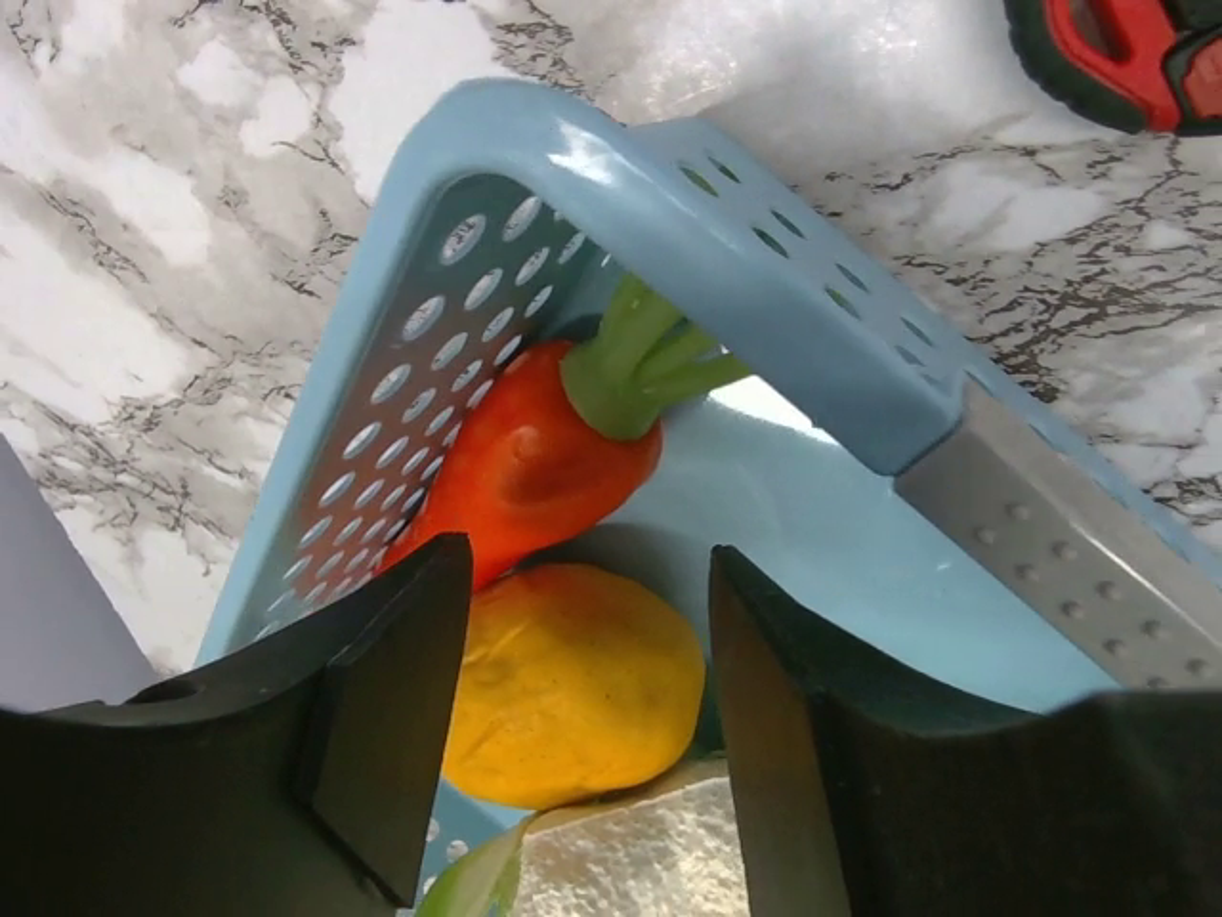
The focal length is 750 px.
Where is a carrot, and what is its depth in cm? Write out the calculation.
Position in the image: (562, 440)
Edge pixels: (485, 395), (610, 513)
Size in the image = √((610 - 485)² + (513 - 395)²) = 172 px
True size ≈ 3.8 cm
Distance from the camera = focal length × true size / size in the image = 750 × 3.8 / 172 = 16.6 cm
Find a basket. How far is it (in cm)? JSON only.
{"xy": [944, 520], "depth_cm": 8.3}
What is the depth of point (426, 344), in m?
0.12
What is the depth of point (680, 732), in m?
0.18
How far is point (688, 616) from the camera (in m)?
0.21
